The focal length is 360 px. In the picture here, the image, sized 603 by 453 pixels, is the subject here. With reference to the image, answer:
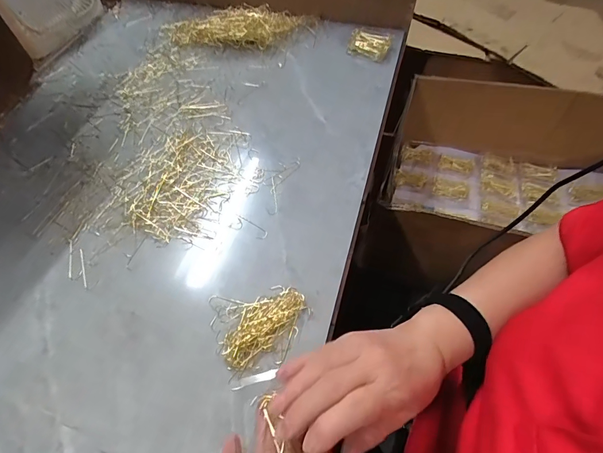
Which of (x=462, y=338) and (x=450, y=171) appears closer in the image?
(x=462, y=338)

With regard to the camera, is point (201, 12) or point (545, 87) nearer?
point (545, 87)

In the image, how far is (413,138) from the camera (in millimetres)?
843

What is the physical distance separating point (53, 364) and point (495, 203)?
76.2 cm

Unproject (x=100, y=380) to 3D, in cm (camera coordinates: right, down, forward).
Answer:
(-19.0, 14.5, 33.8)

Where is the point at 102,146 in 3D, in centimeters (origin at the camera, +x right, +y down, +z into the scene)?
(-28.9, -11.5, 52.0)

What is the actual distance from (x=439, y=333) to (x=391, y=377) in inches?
3.00

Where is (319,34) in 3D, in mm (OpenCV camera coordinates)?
(34, -360, 674)

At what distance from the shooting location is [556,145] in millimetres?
747

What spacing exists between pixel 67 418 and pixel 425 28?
2.953ft

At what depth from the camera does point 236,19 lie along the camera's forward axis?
2.070 ft

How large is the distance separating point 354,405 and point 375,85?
465 millimetres

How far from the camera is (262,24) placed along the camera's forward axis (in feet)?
2.069

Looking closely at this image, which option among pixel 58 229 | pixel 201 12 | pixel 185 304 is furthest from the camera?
pixel 201 12

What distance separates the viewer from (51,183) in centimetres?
48.2

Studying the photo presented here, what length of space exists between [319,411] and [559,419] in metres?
0.142

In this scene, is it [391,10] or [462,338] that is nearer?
[462,338]

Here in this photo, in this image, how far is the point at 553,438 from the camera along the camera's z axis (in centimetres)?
20.6

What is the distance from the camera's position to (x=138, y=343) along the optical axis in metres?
0.356

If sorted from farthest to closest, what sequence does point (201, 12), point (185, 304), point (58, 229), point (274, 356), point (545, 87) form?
1. point (201, 12)
2. point (545, 87)
3. point (58, 229)
4. point (185, 304)
5. point (274, 356)

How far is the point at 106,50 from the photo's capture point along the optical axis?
677 mm

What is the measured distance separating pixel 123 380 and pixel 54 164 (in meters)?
0.337

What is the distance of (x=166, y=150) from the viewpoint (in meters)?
0.503
